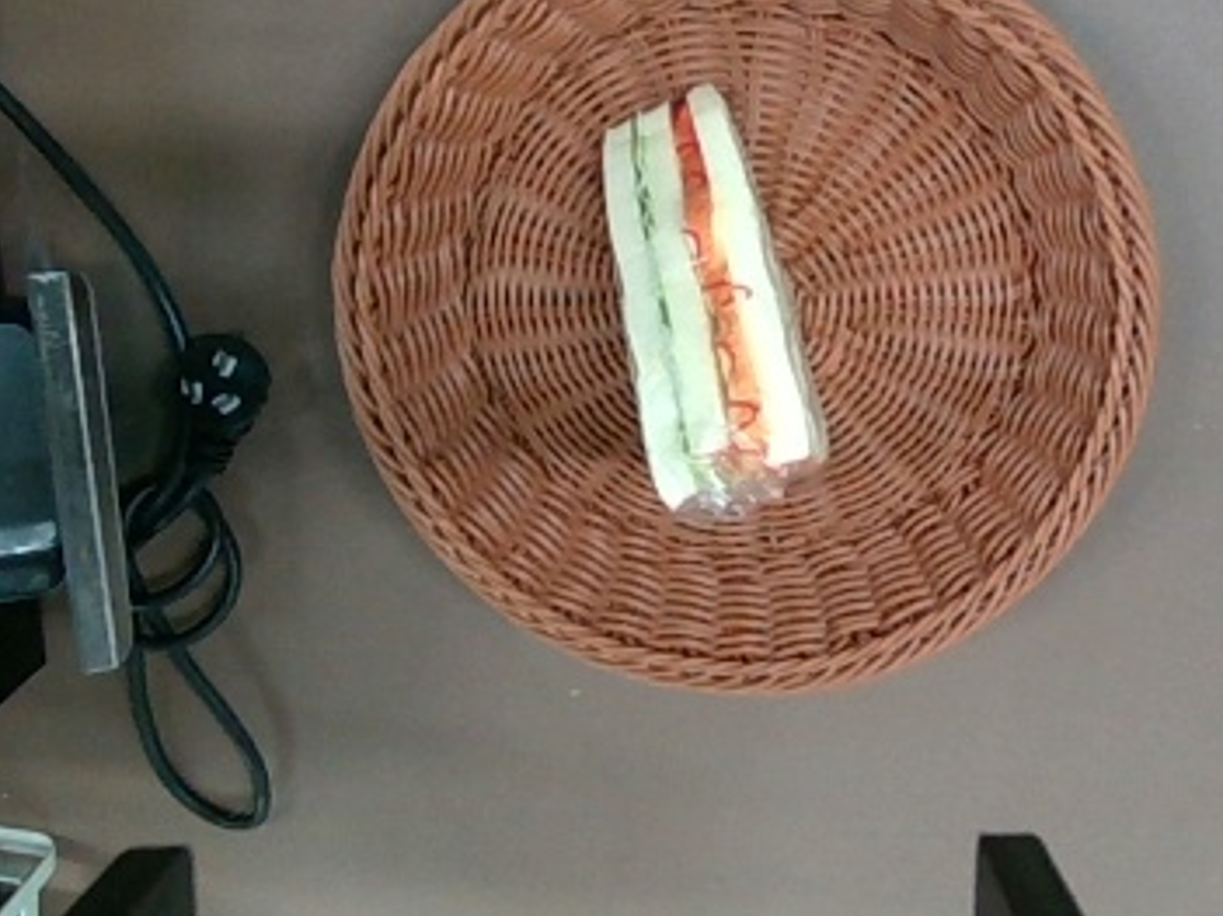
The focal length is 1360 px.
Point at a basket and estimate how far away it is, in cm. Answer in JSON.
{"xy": [935, 151], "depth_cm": 50.7}
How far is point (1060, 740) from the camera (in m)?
0.583
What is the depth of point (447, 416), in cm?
51.8
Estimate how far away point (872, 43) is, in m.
0.499
